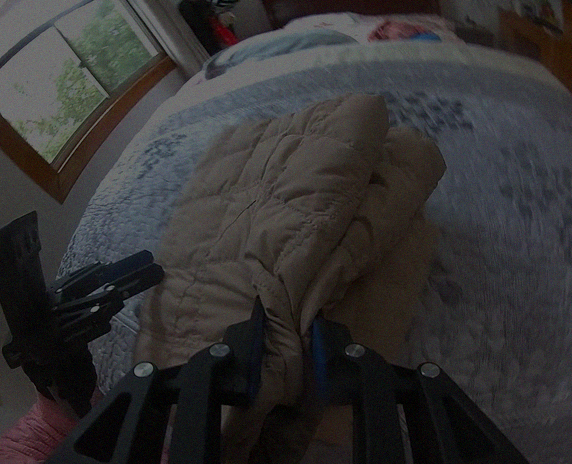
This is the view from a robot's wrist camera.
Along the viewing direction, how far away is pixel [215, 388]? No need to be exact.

62 millimeters

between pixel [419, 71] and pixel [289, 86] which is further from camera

Pixel [289, 86]

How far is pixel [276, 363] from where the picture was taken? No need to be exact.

91 millimeters

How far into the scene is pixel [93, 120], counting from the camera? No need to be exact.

1165 millimeters

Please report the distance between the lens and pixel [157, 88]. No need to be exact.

1518 millimeters

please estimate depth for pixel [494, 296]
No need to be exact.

169 millimeters

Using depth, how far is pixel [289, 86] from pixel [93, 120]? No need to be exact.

1500 millimeters

